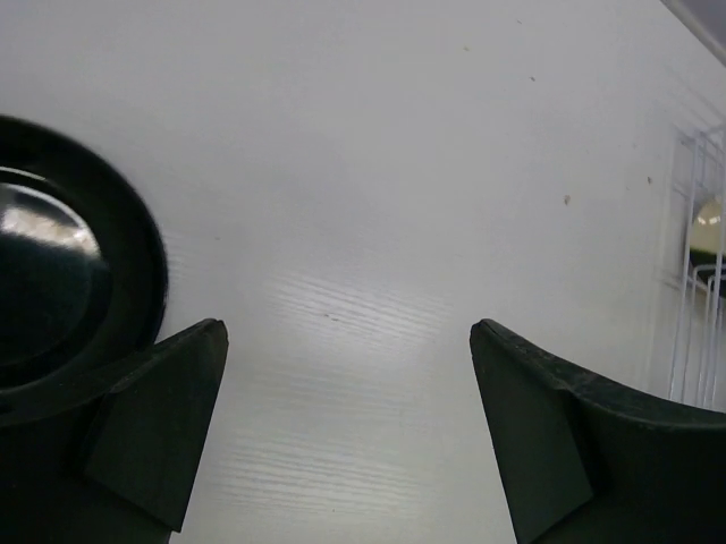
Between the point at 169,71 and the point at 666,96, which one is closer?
the point at 169,71

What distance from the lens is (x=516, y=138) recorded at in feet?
1.25

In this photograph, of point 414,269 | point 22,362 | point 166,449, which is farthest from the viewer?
point 414,269

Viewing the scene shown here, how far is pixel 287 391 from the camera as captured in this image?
0.27 m

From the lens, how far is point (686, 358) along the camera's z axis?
483 mm

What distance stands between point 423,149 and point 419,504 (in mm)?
257

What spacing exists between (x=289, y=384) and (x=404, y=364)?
83 mm

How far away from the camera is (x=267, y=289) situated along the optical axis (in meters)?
0.27

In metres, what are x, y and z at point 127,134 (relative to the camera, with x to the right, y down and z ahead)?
(-0.129, -0.078, 0.238)

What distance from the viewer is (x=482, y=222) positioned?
0.35 metres

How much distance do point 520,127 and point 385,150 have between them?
0.14 m

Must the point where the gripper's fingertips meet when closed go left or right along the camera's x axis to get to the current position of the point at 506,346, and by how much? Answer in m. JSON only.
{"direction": "right", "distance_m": 0.043}

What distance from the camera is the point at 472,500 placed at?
330 millimetres

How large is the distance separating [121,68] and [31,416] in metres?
0.23

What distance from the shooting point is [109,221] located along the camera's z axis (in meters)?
0.22

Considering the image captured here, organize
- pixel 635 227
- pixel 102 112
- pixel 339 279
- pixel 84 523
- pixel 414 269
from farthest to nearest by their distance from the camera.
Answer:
pixel 635 227
pixel 414 269
pixel 339 279
pixel 102 112
pixel 84 523

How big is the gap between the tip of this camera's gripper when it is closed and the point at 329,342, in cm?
13.9

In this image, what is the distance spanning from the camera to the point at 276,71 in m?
0.28

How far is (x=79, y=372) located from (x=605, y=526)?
8.95 inches

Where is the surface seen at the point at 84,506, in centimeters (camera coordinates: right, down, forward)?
(-4.9, 4.0, 7.7)

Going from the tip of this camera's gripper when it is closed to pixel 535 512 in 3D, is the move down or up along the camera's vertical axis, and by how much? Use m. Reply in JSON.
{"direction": "down", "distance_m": 0.035}

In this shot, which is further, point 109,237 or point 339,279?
point 339,279

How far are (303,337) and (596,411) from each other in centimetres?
22.0

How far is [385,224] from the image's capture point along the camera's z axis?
0.31m

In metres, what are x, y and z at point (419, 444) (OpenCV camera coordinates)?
(0.037, 0.117, 0.312)

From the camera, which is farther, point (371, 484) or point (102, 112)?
point (371, 484)

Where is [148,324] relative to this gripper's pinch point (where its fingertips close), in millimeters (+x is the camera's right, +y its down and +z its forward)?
(-107, 8, 78)
